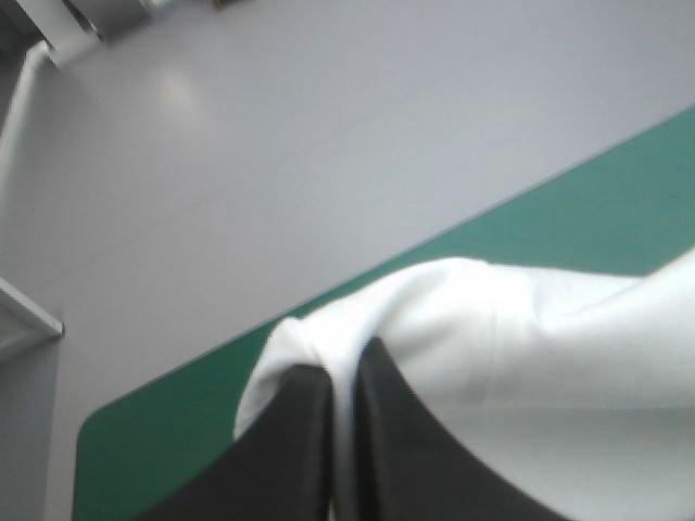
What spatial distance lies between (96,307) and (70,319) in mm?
122

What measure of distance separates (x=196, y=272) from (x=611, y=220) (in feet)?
5.757

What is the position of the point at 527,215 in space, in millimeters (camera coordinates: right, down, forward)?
(230, -23, 676)

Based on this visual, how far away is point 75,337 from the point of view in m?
2.124

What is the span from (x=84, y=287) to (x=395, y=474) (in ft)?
8.343

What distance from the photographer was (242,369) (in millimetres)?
675

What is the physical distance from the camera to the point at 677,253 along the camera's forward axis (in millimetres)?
565

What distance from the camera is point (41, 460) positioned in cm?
175.2

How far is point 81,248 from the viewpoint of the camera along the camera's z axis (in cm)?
256.2

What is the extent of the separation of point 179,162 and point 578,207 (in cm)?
244.6

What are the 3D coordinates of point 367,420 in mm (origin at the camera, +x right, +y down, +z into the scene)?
(4, 30, 87)

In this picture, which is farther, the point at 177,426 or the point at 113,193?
the point at 113,193

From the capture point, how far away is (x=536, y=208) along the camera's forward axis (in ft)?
2.225

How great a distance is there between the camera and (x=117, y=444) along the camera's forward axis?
0.666 meters

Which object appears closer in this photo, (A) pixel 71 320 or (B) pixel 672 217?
(B) pixel 672 217

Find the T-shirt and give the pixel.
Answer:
(510, 359)

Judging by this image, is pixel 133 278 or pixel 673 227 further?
pixel 133 278

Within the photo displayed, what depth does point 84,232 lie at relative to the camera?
2.653 meters
